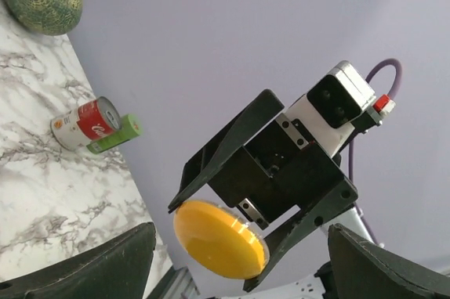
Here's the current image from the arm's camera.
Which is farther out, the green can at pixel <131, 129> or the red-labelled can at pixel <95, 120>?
green can

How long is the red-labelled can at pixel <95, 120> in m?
0.115

